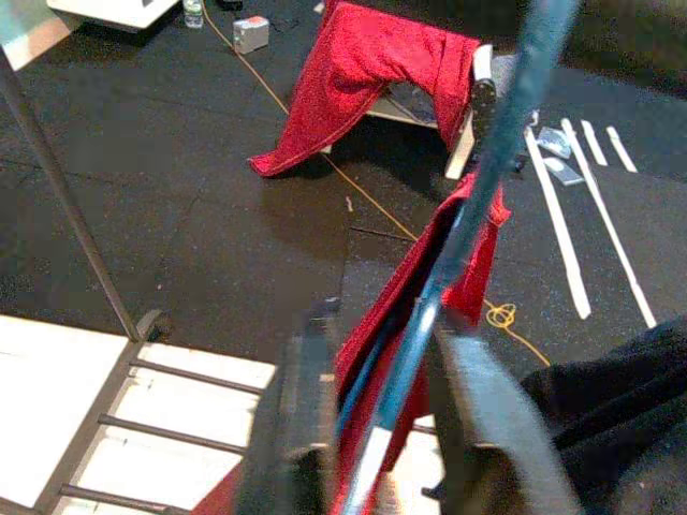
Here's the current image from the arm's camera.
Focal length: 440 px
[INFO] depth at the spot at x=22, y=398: 32.4in.
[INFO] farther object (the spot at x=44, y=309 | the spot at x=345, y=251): The spot at x=345, y=251.
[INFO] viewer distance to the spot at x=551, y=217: 53.8in.
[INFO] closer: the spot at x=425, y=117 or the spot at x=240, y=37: The spot at x=425, y=117.
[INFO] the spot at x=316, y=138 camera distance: 45.7in.
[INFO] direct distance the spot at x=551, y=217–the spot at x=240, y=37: 50.4in.
